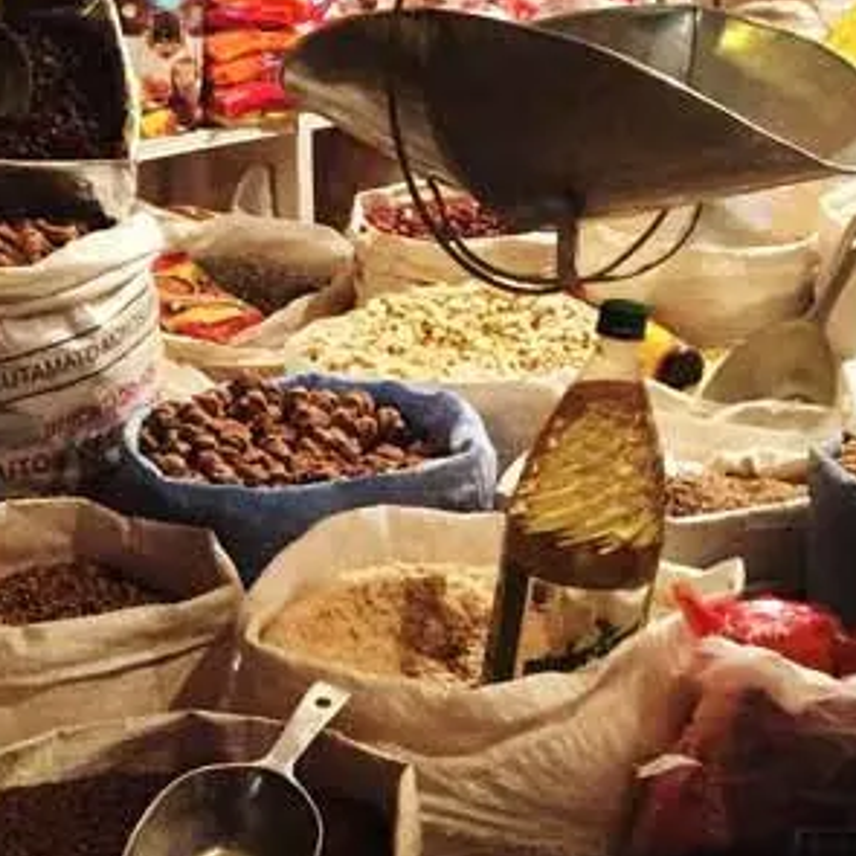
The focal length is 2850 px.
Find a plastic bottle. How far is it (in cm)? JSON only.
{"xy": [584, 517], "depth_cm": 218.8}
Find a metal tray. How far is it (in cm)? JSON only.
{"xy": [593, 105], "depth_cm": 182.7}
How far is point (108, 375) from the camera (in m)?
2.58
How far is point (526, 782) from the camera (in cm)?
213.6
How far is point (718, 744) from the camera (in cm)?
214.2
